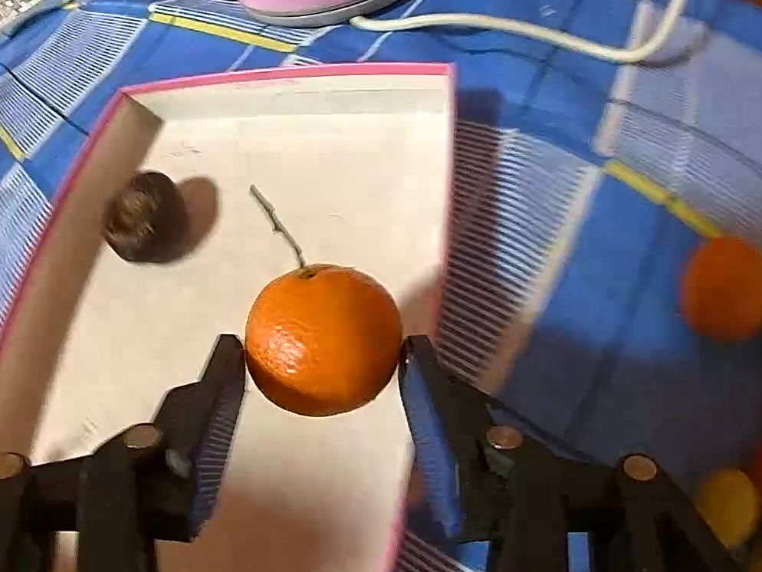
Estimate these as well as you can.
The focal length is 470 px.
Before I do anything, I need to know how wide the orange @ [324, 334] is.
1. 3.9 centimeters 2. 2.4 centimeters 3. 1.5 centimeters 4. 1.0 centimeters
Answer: 1.
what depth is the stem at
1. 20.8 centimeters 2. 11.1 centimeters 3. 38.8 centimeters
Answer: 1.
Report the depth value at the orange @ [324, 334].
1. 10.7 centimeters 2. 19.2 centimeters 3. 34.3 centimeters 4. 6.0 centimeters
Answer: 1.
